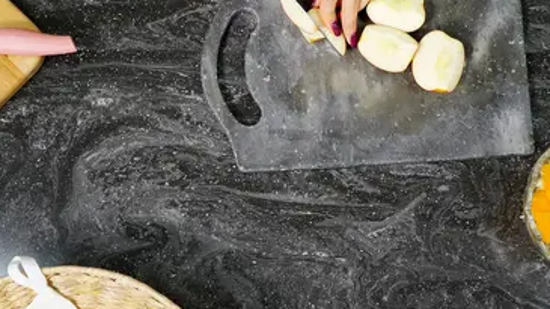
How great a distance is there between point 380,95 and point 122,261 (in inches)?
17.1

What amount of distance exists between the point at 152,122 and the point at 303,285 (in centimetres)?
32

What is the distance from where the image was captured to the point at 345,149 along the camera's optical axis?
1215 millimetres

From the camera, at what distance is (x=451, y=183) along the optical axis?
121 centimetres

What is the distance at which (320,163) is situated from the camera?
122 cm

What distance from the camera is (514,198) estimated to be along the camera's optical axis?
121cm

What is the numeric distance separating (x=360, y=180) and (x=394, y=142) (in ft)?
0.24

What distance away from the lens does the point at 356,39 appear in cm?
121

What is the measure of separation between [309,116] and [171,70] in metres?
0.22

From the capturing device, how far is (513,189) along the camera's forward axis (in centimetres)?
121

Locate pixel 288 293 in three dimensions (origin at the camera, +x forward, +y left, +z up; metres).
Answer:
(1.22, -0.02, -0.19)

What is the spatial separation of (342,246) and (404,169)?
138 mm

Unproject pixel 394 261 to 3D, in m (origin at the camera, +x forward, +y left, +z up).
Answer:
(1.21, -0.16, -0.15)

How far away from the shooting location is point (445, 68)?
117cm

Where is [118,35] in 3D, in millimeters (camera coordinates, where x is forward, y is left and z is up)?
(1302, 232, 177)

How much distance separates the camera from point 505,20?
1.21 meters

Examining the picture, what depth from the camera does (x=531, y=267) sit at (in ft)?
3.92

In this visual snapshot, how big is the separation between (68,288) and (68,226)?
167 millimetres
